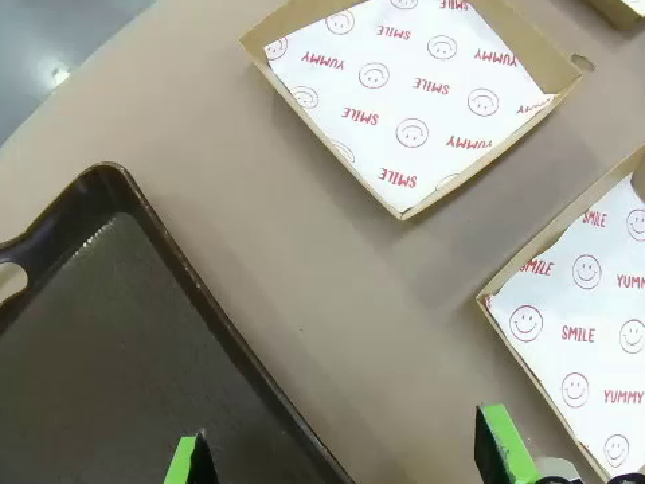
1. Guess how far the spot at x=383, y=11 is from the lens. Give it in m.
0.279 metres
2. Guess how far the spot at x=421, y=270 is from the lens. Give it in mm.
245 millimetres
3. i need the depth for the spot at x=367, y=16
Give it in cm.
28.0 centimetres
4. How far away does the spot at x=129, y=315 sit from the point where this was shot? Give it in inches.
10.3 inches
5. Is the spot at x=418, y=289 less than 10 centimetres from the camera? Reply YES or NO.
NO
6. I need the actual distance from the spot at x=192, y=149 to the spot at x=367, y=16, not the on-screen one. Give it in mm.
134 millimetres
